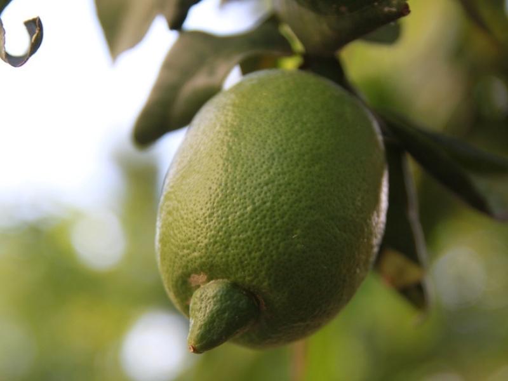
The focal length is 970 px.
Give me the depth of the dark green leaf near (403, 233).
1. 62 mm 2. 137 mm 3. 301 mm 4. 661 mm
3.

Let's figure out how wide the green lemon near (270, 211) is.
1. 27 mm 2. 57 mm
2.

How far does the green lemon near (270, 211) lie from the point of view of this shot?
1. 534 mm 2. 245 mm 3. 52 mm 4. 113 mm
2.

